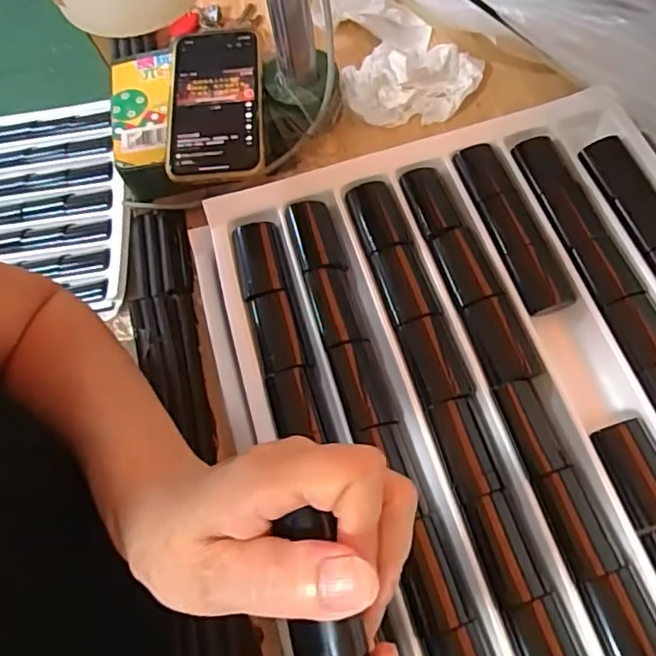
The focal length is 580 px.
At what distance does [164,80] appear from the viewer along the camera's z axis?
0.495m

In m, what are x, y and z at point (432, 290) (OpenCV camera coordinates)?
(0.072, -0.027, 0.399)

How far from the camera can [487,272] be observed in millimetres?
400

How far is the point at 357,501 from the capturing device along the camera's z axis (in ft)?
0.621

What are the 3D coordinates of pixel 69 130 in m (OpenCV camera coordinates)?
(-0.373, -0.287, 0.827)

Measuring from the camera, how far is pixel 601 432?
35.9 cm

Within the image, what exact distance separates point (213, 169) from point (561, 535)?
34.4 cm

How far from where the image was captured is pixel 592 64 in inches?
16.15

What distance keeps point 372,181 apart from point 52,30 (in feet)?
5.697

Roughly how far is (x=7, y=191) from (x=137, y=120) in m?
0.448

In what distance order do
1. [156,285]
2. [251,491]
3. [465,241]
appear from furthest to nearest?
[156,285], [465,241], [251,491]

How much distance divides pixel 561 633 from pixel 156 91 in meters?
0.488

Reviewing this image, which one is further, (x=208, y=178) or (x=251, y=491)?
(x=208, y=178)

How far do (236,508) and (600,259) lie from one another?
31.4 centimetres

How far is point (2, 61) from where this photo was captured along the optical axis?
6.010ft

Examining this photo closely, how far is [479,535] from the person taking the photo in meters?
0.345

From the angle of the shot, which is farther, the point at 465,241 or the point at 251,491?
the point at 465,241

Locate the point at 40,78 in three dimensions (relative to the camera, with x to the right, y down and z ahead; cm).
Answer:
(-90.2, -78.7, 178.3)

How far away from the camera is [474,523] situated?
347 millimetres

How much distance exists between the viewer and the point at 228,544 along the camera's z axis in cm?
20.4

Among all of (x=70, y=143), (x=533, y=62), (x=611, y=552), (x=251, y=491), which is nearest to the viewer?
(x=251, y=491)

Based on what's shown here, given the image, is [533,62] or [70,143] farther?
[70,143]

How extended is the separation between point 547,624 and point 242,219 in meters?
0.320
